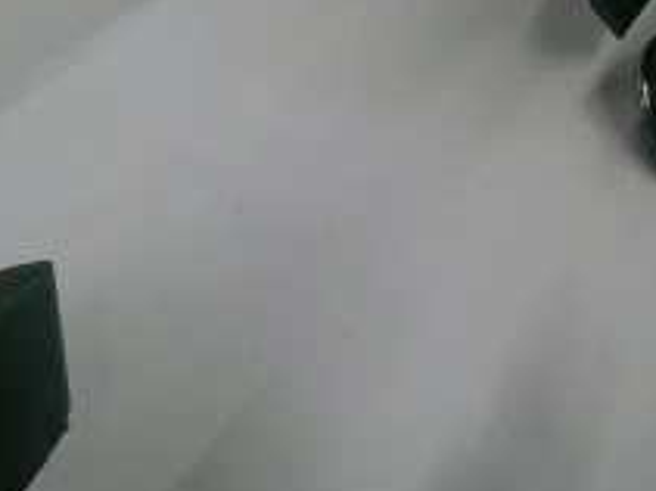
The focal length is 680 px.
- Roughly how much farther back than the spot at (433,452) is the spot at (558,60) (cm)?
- 7.5cm
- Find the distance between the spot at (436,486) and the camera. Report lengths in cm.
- 12.5cm
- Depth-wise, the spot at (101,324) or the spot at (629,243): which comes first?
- the spot at (101,324)
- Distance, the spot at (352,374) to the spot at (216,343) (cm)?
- 2.8cm
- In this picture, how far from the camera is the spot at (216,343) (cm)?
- 13.8cm
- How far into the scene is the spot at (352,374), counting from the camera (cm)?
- 13.7cm
